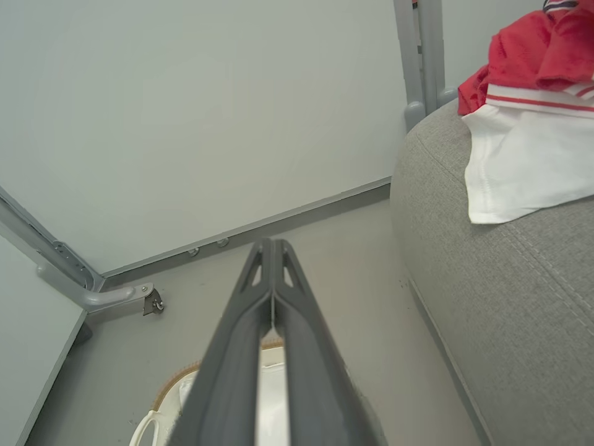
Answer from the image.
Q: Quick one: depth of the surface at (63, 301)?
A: roughly 26.8 in
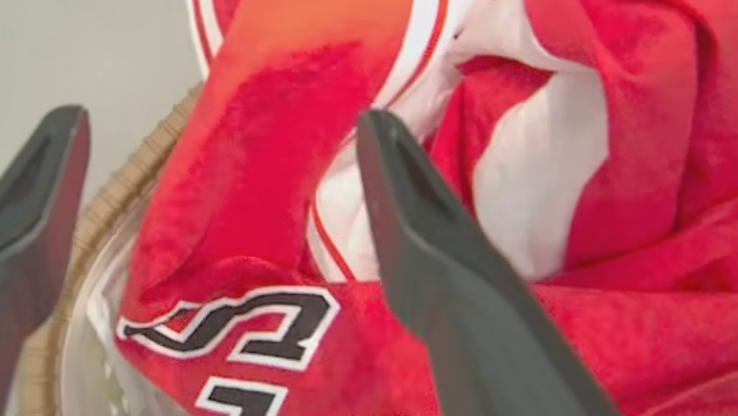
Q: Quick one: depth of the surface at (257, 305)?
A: roughly 7.4 in
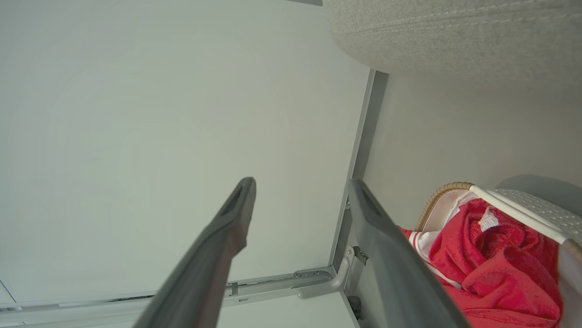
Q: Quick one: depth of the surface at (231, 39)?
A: roughly 20.9 in
